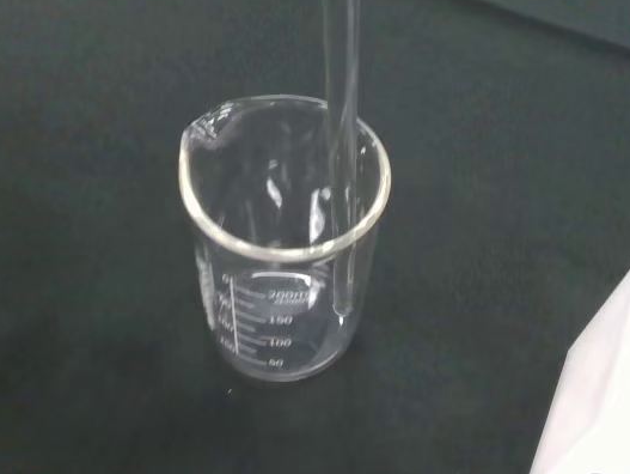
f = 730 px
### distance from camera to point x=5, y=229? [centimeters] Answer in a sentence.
Along the camera's viewing axis, point x=5, y=229 is 33.1 cm out.

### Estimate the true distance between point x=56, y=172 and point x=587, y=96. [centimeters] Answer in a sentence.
The actual distance between point x=56, y=172 and point x=587, y=96 is close to 28.3 cm.

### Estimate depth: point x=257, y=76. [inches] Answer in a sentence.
The camera is separated from point x=257, y=76 by 15.7 in.

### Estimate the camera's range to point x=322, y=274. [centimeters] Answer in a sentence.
The distance from the camera to point x=322, y=274 is 23.2 cm.

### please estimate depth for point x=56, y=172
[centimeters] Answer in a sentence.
The depth of point x=56, y=172 is 35.1 cm.

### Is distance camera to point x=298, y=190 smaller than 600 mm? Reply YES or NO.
YES

